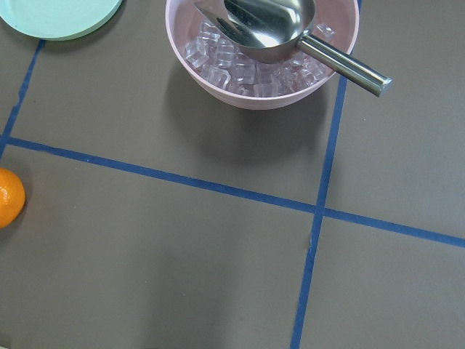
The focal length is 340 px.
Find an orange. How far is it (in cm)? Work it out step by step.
Pixel: (11, 189)
Endpoints: (12, 172), (12, 220)
Size in the image = 220 - 172 = 48 px
Actual size ~ 5.5 cm
Depth = focal length * actual size / size in the image = 340 * 5.5 / 48 = 39.0 cm
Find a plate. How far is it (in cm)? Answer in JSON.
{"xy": [49, 19], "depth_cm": 44.9}
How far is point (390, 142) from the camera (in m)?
0.412
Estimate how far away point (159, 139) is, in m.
0.418
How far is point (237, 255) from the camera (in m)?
0.388
